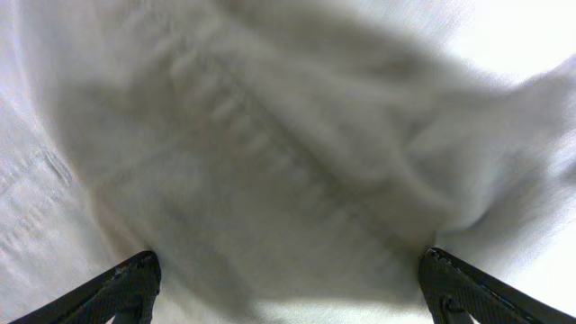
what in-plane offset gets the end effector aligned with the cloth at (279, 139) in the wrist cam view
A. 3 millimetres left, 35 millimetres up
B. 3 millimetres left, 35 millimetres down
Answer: A
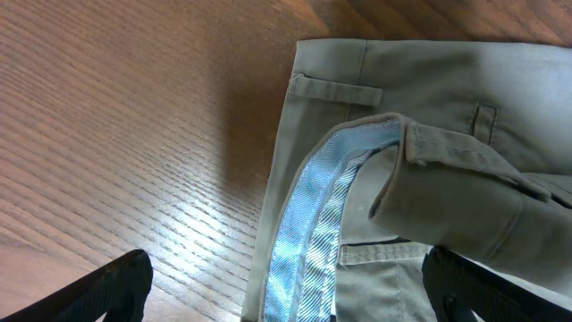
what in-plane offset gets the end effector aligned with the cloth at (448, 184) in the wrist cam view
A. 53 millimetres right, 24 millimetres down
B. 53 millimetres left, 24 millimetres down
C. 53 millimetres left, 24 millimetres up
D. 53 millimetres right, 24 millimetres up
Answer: D
